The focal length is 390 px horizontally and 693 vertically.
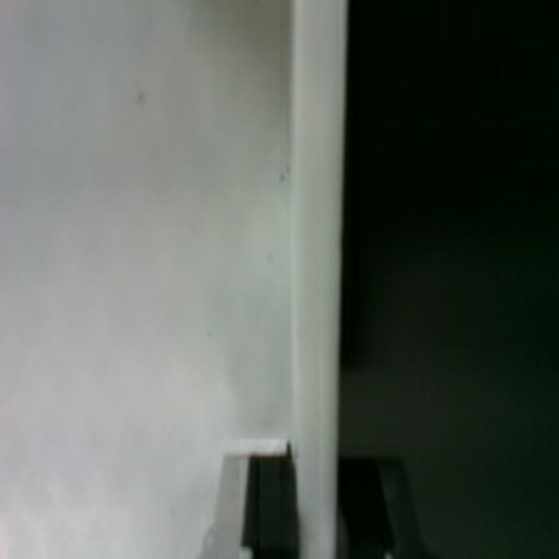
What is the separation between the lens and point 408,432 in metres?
0.126

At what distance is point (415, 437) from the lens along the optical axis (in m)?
0.127
